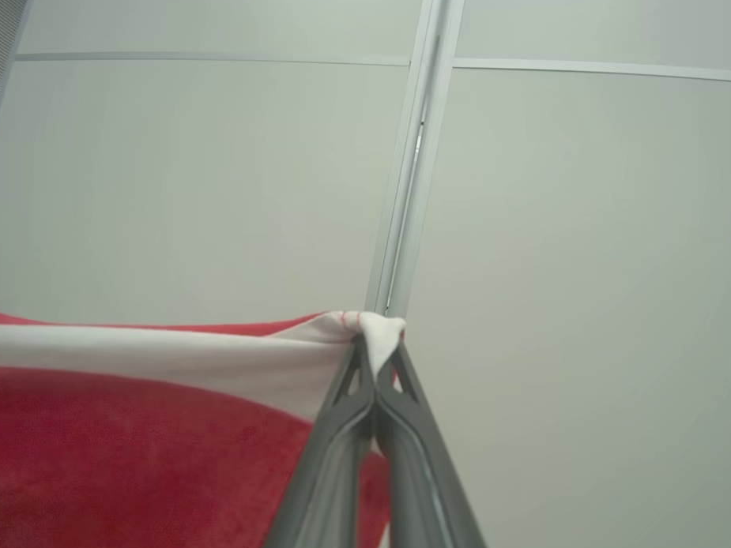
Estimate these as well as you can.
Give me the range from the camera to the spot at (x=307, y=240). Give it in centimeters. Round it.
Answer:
Somewhere near 70 cm.
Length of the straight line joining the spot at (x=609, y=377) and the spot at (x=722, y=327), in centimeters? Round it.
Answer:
Around 17 cm, point to point.
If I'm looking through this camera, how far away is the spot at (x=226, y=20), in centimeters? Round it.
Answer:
83 cm.
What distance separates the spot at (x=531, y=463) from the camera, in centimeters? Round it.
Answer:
Approximately 55 cm.
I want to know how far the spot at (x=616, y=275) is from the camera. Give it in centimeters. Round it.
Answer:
Approximately 57 cm.
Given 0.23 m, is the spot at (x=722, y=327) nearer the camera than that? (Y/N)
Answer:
N
